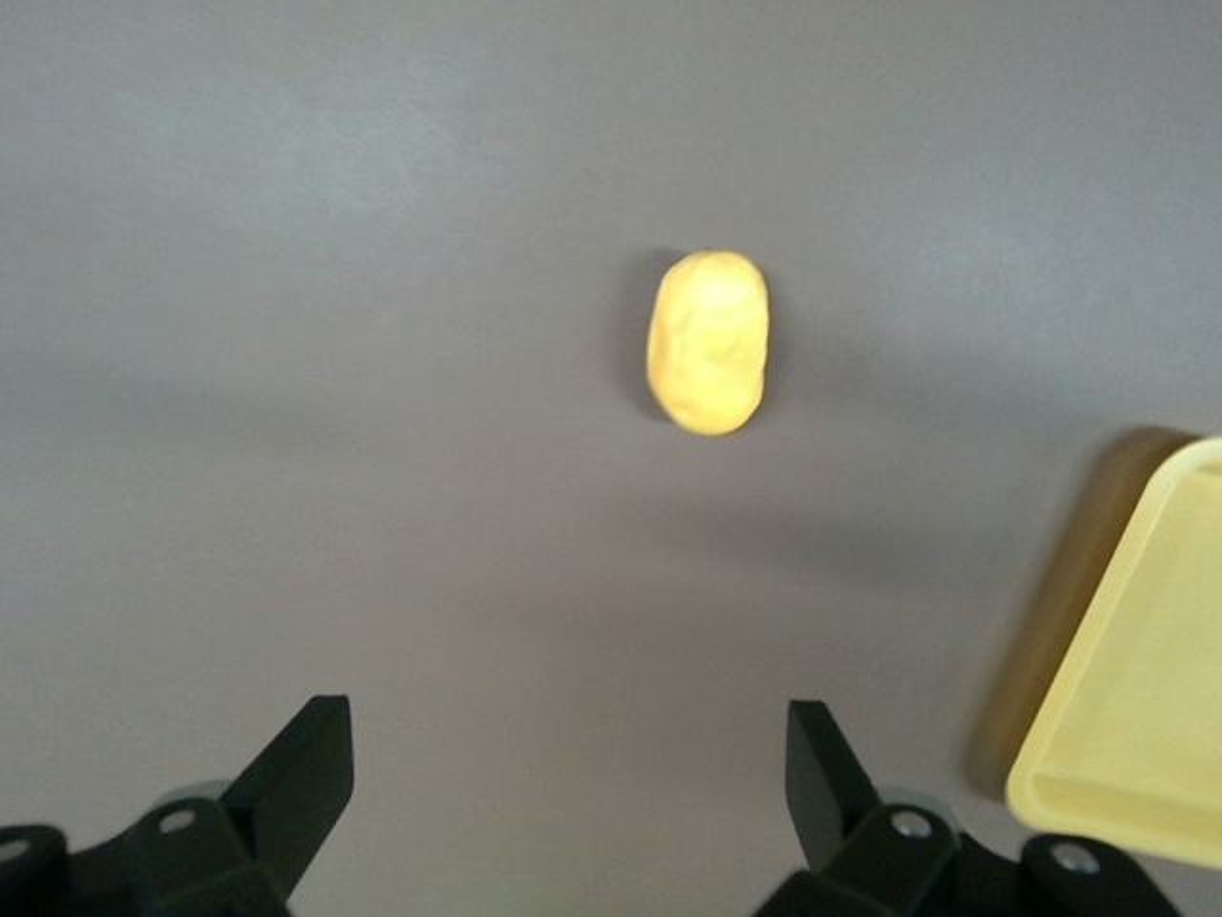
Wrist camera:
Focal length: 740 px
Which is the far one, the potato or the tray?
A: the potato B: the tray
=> B
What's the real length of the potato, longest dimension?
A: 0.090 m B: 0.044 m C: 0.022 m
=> A
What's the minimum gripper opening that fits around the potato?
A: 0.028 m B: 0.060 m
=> B
